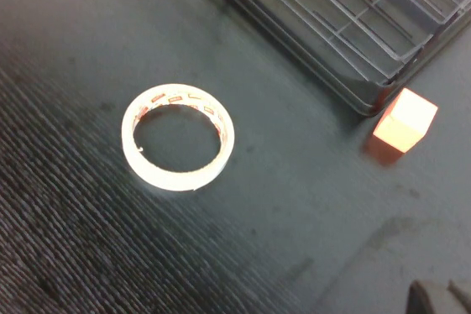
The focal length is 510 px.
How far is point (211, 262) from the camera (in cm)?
40.8
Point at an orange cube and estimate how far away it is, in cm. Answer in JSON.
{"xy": [404, 119], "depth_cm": 45.6}
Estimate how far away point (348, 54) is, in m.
0.487
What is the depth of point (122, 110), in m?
0.444
